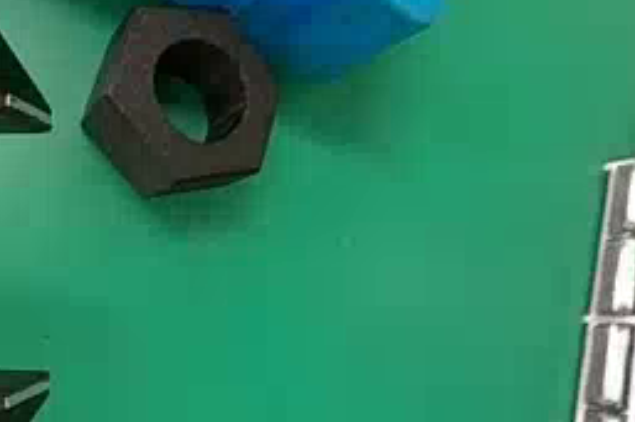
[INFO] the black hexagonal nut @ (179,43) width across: 8.6 cm
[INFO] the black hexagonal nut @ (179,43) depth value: 25.9 cm
